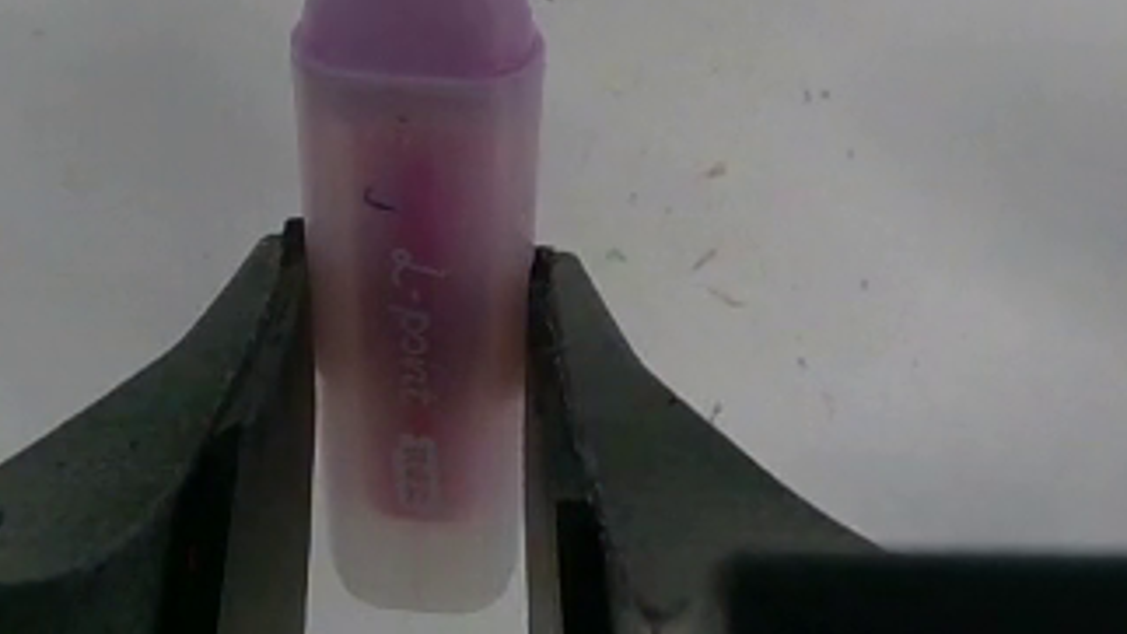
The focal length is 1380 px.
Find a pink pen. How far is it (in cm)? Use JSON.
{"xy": [414, 71], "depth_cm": 12.4}
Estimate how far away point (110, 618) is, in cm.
6.2
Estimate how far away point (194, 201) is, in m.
0.337
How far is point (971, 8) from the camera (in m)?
0.422
